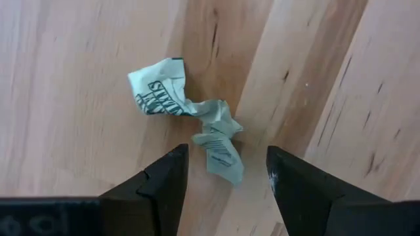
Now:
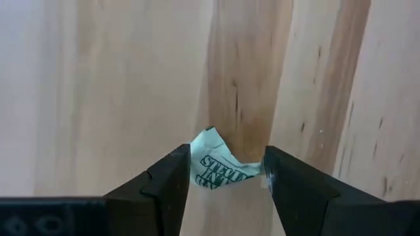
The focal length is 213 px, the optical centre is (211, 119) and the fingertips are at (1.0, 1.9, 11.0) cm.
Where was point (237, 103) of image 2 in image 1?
[215, 36]
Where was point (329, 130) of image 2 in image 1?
[317, 84]
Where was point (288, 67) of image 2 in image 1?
[280, 4]
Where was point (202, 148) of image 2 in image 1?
[156, 73]
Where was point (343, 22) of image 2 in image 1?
out of view
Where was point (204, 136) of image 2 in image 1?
[165, 64]
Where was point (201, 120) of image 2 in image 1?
[172, 46]
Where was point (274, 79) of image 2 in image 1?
[262, 15]
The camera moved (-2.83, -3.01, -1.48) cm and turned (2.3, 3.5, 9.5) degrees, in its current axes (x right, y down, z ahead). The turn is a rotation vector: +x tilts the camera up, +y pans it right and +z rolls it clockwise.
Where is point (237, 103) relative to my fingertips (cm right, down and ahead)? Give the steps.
Same point in image 1: (215, 36)
Lens distortion: small
Without the rotation = (215, 36) rotated by (-2.3, -3.5, -9.5) degrees = (189, 47)
Shift in y = 47 - 103 = -56 px
Pixels from centre = 47 - 119 = -72 px
Depth = (focal length * move down - pixels from centre * move ahead) / shift = (213 * (-3.01) - (-72) * (-1.48)) / (-56) = (-641.13 - 106.56) / (-56) = -747.69 / (-56) = 13.4 cm
Right of the camera = (x - centre x) * depth / focal length = (237 - 211) * 13.4 / 213 = 1.6 cm
Down from the camera = (y - centre y) * depth / focal length = (103 - 119) * 13.4 / 213 = -1.0 cm
Offset = (right, down, depth) - fingertips = (1.6, -1.0, 13.4) - (1.0, 1.9, 11.0) = (0.6, -2.9, 2.4) cm
Would closing now pinch that exact spot? no
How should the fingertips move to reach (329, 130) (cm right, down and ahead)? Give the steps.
Same point in image 1: (317, 84)
Lens distortion: small
Without the rotation = (317, 84) rotated by (-2.3, -3.5, -9.5) degrees = (294, 78)
Shift in y = 78 - 130 = -52 px
Pixels from centre = 78 - 119 = -41 px
Depth = (focal length * move down - pixels from centre * move ahead) / shift = (213 * (-3.01) - (-41) * (-1.48)) / (-52) = (-641.13 - 60.68) / (-52) = -701.81 / (-52) = 13.5 cm
Right of the camera = (x - centre x) * depth / focal length = (329 - 211) * 13.5 / 213 = 7.5 cm
Down from the camera = (y - centre y) * depth / focal length = (130 - 119) * 13.5 / 213 = 0.7 cm
Offset = (right, down, depth) - fingertips = (7.5, 0.7, 13.5) - (1.0, 1.9, 11.0) = (6.5, -1.2, 2.5) cm
Would closing now pinch that exact spot? no
